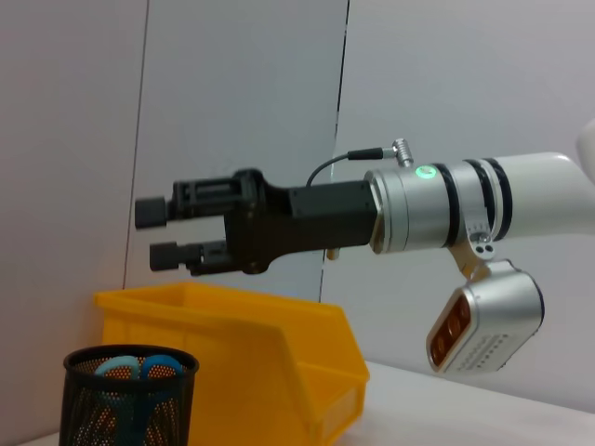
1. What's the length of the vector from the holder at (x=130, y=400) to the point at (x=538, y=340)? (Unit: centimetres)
Approx. 60.1 centimetres.
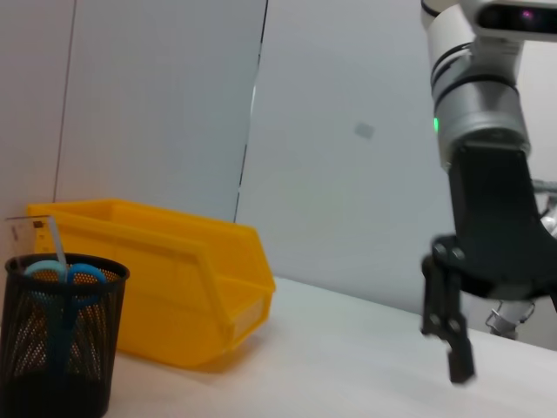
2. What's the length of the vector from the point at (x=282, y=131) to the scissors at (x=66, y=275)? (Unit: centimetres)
Approx. 57.7 centimetres.
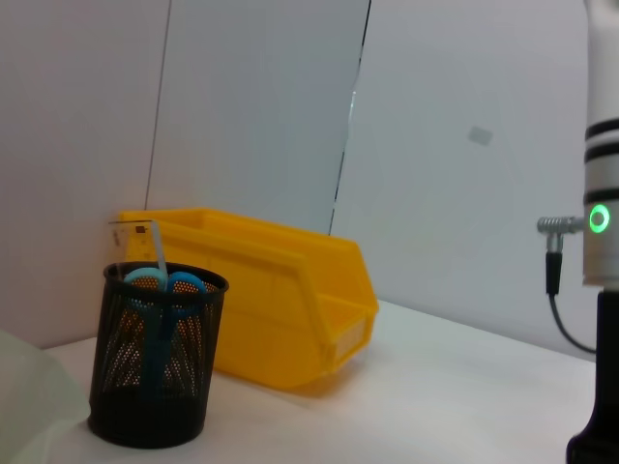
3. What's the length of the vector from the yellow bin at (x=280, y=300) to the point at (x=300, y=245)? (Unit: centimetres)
Approx. 13.3 centimetres.
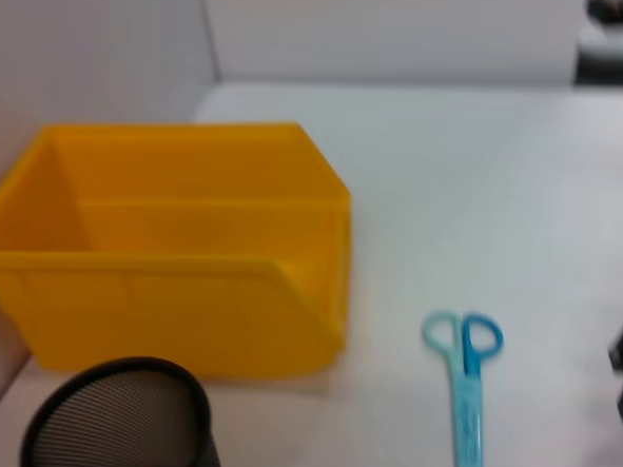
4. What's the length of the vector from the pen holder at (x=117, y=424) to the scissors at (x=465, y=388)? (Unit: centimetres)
Approx. 21.1 centimetres.
